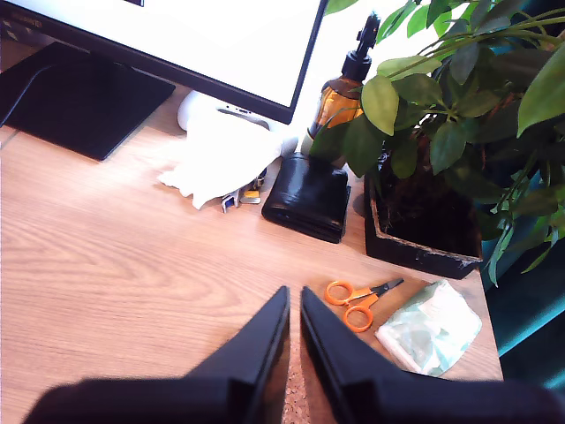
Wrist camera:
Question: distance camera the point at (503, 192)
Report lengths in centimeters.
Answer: Approx. 40.0 centimeters

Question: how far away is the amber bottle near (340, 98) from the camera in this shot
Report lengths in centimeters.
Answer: Approx. 46.1 centimeters

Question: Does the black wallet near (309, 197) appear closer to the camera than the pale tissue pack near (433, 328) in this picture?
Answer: No

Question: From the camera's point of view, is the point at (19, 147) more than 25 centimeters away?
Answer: Yes

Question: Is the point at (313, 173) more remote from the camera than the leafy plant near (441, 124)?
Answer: Yes

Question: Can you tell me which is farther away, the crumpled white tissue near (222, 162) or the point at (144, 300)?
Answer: The crumpled white tissue near (222, 162)

